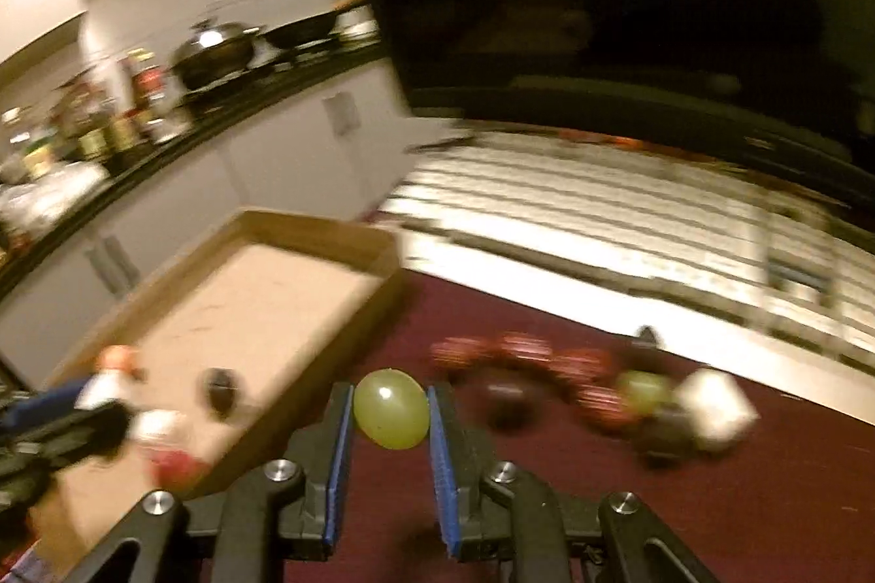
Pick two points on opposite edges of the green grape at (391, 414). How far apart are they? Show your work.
Real size ≈ 2.5 cm
Endpoints: (391, 368), (391, 449)
Apparent size = 449 − 368 = 81 px
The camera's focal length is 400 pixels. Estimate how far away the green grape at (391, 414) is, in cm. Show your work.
Distance = focal length × real size ÷ apparent size = 400 × 2.5 ÷ 81 = 12.3 cm
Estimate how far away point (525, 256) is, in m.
0.255
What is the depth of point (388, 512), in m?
0.168
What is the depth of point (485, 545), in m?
0.065
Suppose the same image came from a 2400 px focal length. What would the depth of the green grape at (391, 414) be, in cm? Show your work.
Distance = focal length × real size ÷ apparent size = 2400 × 2.5 ÷ 81 = 74.1 cm
